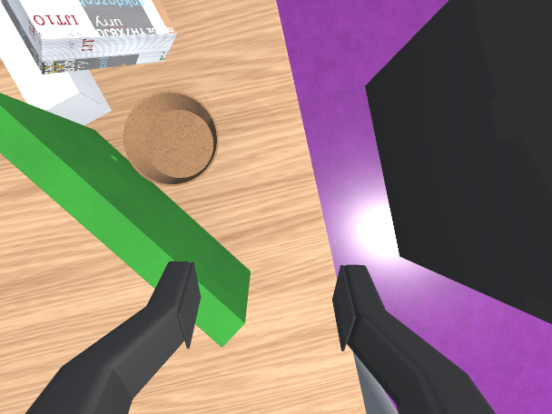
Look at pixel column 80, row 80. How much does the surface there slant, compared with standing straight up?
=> 0 deg
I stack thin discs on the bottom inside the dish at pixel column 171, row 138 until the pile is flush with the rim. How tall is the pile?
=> 2.8 cm
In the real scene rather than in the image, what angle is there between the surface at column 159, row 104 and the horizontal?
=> 75 deg
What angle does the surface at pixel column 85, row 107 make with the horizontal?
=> 90 deg
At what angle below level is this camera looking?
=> 86 deg
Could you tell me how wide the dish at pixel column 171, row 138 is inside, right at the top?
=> 8.2 cm
